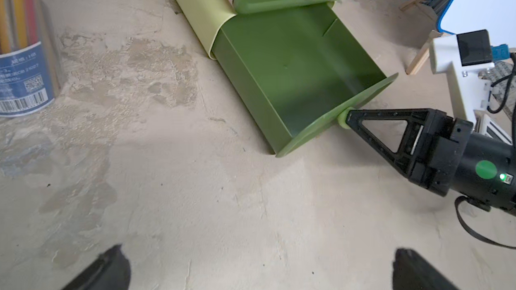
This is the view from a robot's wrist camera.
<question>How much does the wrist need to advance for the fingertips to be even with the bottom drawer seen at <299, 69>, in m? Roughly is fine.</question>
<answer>0.30 m</answer>
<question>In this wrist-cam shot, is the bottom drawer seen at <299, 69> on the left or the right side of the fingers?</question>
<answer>Right</answer>
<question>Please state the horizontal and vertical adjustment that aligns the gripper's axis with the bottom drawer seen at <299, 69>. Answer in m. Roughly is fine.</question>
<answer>Right 0.05 m, down 0.04 m</answer>
